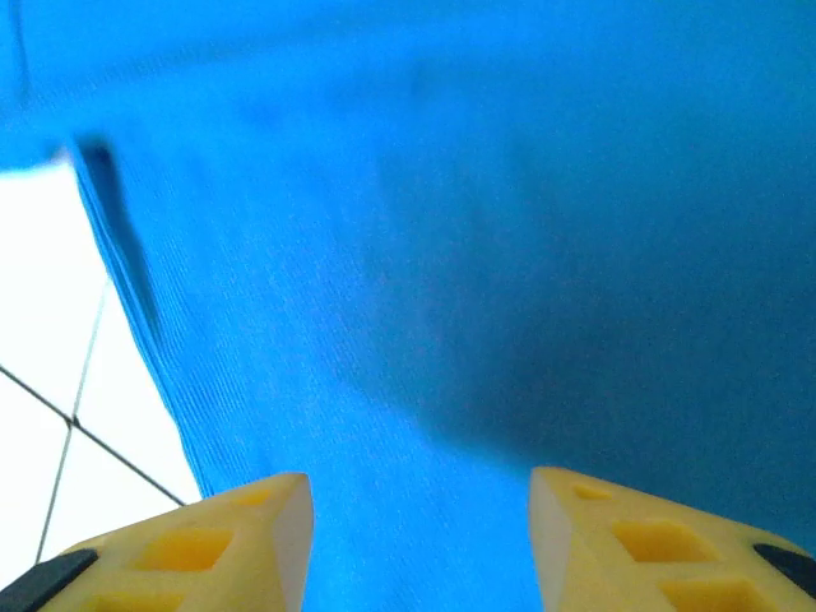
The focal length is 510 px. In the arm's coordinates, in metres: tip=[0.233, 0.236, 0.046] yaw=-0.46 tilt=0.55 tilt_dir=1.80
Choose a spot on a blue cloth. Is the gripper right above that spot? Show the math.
Blue cloth: at (431, 249)
Where the gripper would land: (470, 441)
Offset right in the picture ≈ -0.008 m
Offset up in the picture ≈ 0.048 m
Picture right, in the arm's axes = (cos(yaw), sin(yaw)) = (cos(-0.46), sin(-0.46)) = (0.896, -0.444)
Picture up, in the arm's axes = (-sin(yaw), cos(yaw)) = (0.444, 0.896)
Move = offset right × picture right + offset up × picture up = -0.008 × (0.896, -0.444) + 0.048 × (0.444, 0.896) = (0.014, 0.047) m
Target = tip + move = (0.233, 0.236) + (0.014, 0.047) = (0.247, 0.283) m
Distance to move = √(0.014² + 0.047²) = 0.049 m
Lined up (within 0.02 m)? 0.049 ≥ 0.02, so no
